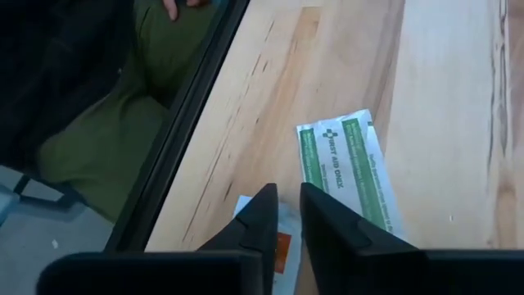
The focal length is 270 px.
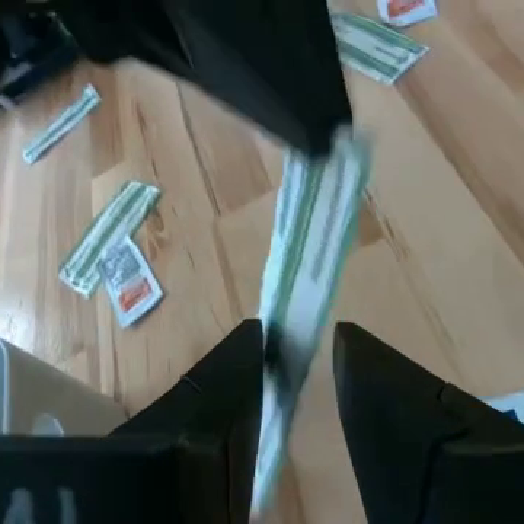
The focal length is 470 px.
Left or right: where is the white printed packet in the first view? Right
